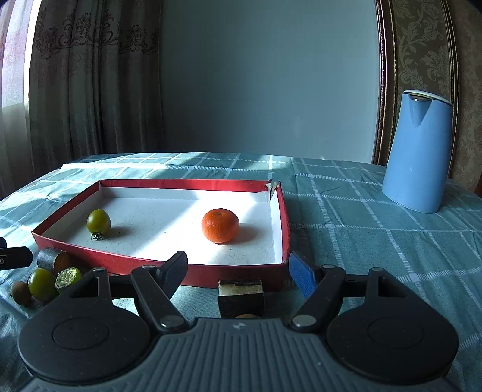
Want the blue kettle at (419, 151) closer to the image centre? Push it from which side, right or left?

Right

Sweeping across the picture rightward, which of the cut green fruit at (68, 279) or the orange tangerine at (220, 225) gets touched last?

The orange tangerine

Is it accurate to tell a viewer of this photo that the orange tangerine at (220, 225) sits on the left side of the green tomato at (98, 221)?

No

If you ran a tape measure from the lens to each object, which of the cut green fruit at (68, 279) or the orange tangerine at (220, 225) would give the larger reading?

The orange tangerine

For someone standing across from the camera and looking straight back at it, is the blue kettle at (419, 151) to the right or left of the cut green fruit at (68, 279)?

Left

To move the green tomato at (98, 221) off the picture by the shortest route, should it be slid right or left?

Left

